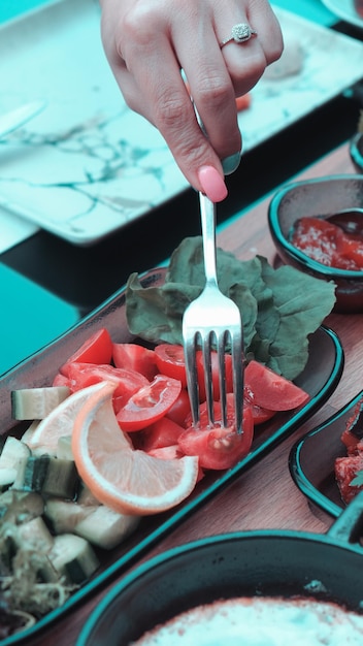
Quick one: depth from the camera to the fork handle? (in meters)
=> The fork handle appears at a camera distance of 0.562 m.
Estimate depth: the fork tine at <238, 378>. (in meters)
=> The camera is separated from the fork tine at <238, 378> by 0.529 m.
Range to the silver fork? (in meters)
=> From the look of it, the silver fork is 0.543 m from the camera.
